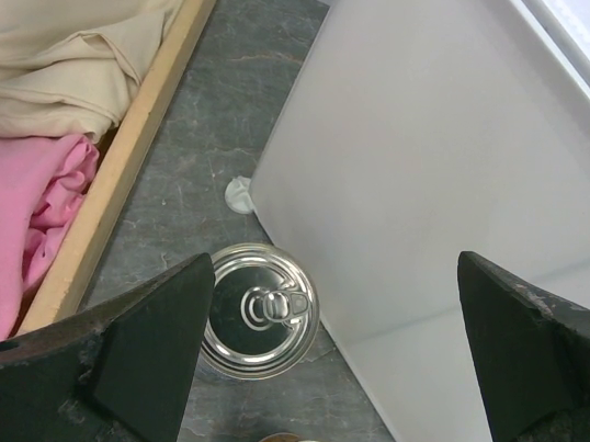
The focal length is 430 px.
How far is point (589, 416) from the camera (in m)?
0.069
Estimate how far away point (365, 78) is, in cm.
21.7
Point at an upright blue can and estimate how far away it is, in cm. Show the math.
Position in the image: (259, 310)
Opposite edges: (254, 380), (270, 246)
Apparent size = √((270 − 254)² + (380 − 246)²) = 135 px
Physical size ≈ 8.4 cm
Depth = focal length × physical size / apparent size = 430 × 8.4 / 135 = 26.8 cm
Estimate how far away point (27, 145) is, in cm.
30.4
